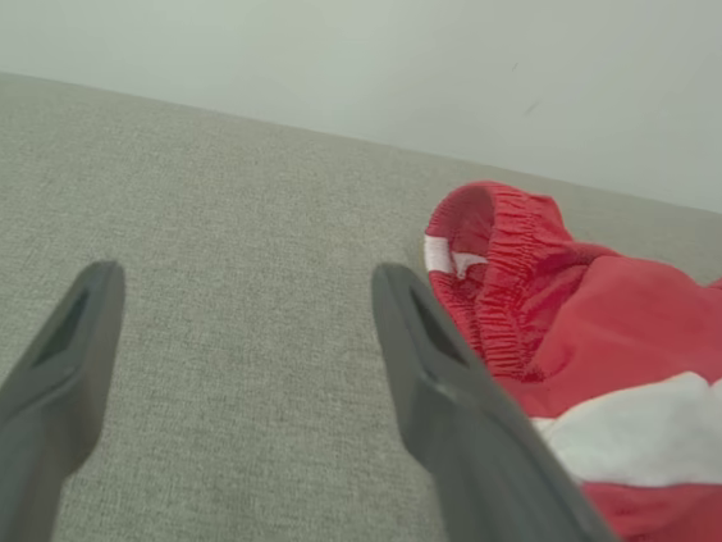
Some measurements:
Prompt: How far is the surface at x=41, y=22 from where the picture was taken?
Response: 55.7 centimetres

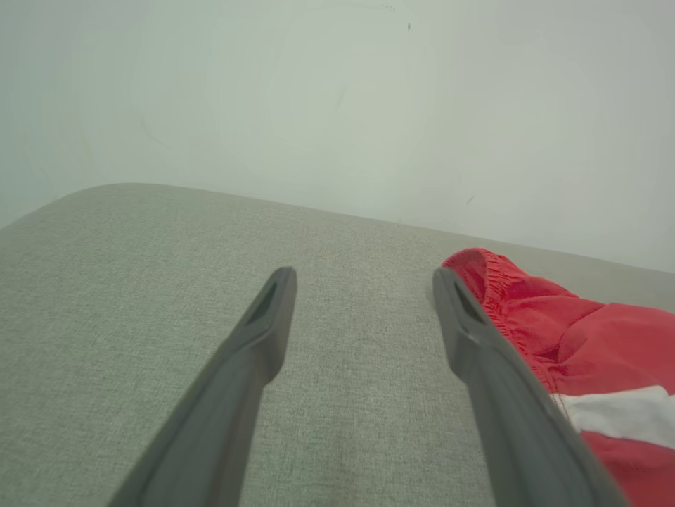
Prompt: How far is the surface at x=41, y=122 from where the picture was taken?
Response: 60.1 centimetres

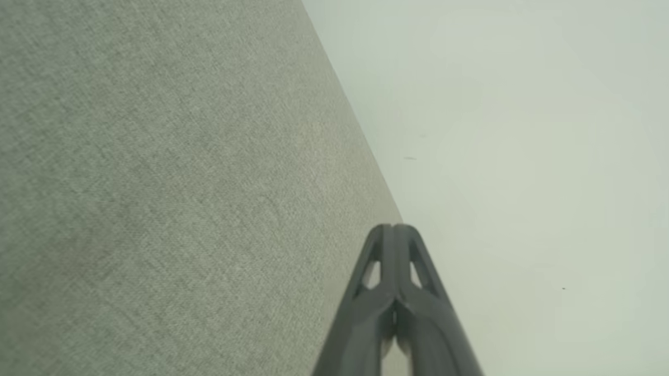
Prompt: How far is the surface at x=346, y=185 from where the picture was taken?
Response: 36.2 centimetres

